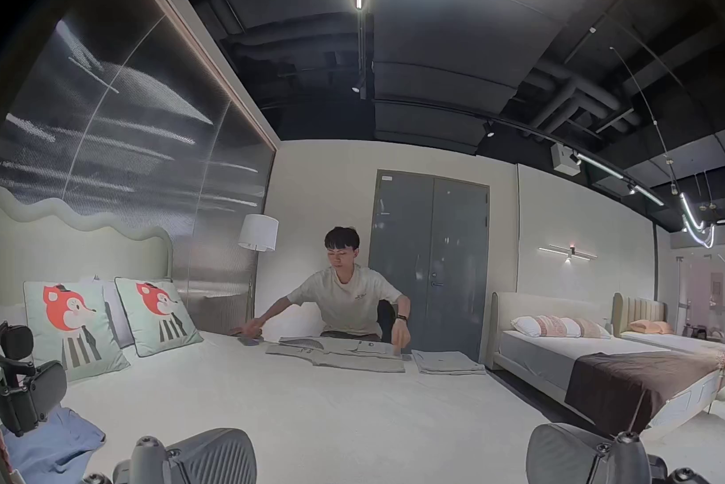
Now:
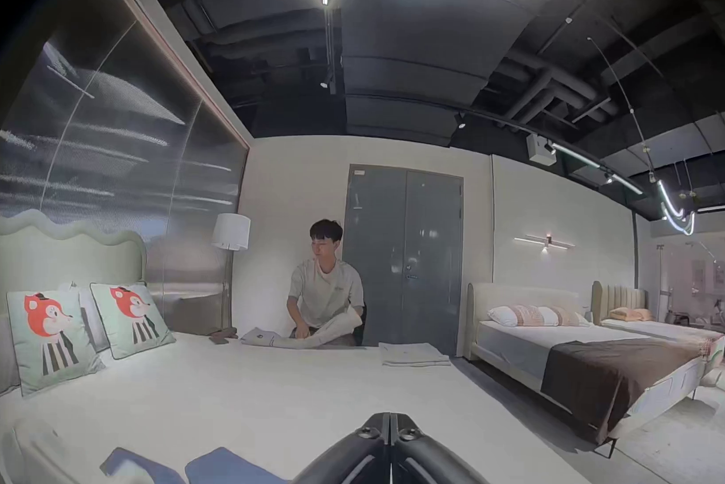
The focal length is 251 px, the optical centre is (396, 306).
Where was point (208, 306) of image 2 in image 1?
[232, 306]
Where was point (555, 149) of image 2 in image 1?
[580, 159]
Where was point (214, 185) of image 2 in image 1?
[241, 186]
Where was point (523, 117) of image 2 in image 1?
[548, 126]
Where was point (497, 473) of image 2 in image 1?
hidden
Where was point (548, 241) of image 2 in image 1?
[572, 251]
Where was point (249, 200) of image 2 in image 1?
[275, 202]
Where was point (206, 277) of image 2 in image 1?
[231, 277]
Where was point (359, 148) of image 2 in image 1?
[387, 154]
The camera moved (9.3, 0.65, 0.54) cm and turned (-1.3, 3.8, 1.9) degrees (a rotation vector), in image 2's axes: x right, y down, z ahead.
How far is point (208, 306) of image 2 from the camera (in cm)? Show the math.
In image 1: (232, 306)
Lens distortion: too large to triangulate
Depth by eye ≈ 210.3 cm
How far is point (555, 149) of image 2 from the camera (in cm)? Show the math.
In image 1: (580, 159)
Lens distortion: too large to triangulate
Depth by eye ≈ 217.7 cm
